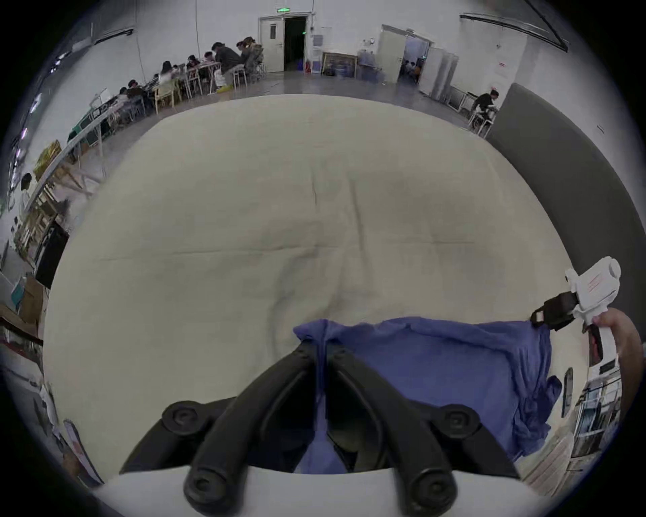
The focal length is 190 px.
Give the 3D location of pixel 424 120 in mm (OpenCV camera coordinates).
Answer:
(469, -639, 646)

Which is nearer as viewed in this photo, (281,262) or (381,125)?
(281,262)

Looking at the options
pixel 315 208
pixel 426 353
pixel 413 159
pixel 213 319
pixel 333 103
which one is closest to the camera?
pixel 426 353

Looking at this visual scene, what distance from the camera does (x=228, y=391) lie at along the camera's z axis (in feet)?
0.537

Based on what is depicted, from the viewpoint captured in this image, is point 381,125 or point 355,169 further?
point 381,125

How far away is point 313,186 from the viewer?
31.9cm

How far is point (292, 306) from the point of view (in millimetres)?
219

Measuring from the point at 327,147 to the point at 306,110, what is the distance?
0.304m

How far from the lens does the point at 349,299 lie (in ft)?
0.750

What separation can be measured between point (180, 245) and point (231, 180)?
0.157m

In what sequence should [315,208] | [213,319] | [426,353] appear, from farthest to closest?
[315,208], [213,319], [426,353]

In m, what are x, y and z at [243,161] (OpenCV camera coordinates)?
(-0.170, -0.211, 0.353)

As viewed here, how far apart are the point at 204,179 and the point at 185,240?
15.2 cm

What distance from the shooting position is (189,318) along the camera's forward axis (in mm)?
198

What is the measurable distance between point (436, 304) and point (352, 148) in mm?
379

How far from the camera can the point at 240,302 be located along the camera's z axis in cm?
21.5

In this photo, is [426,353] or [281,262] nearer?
[426,353]

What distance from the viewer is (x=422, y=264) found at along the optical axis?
0.260 meters

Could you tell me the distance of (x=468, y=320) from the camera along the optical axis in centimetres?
22.1

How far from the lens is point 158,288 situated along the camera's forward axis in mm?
210

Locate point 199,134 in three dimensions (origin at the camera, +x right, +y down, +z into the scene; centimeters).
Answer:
(-39.0, -39.5, 43.8)

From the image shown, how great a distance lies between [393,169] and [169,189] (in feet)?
1.622

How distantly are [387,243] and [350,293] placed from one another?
98mm
